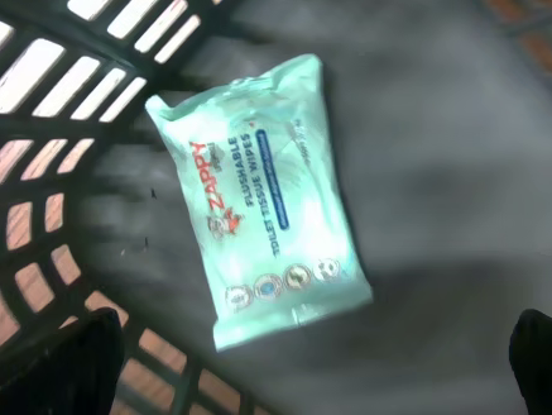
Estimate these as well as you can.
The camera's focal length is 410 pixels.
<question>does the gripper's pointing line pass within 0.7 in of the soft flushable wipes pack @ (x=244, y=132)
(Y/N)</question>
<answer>N</answer>
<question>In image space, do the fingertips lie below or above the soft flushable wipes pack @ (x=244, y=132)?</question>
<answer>below</answer>
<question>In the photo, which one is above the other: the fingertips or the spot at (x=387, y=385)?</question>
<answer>the fingertips</answer>
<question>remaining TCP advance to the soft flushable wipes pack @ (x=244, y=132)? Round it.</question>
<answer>~11 cm</answer>
